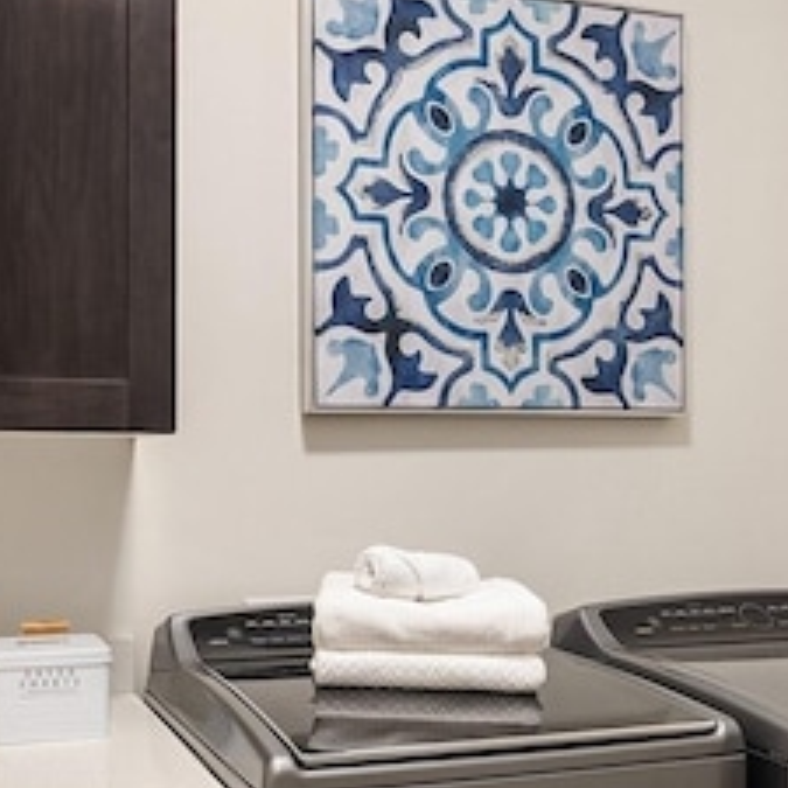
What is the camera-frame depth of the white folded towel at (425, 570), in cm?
178.1
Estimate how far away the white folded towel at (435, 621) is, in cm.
172.9
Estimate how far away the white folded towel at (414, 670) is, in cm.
173.1
